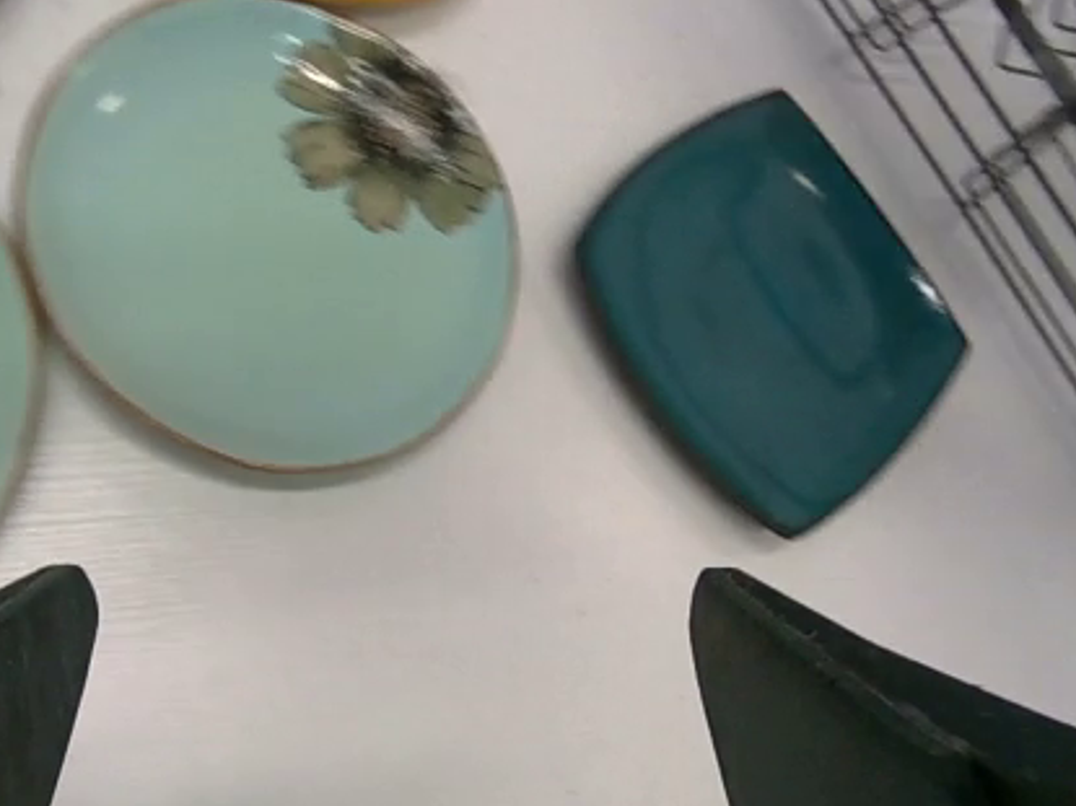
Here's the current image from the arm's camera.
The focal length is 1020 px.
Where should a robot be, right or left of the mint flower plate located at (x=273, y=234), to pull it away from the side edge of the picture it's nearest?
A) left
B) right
B
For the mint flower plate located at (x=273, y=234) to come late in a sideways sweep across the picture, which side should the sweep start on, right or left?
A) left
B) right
B
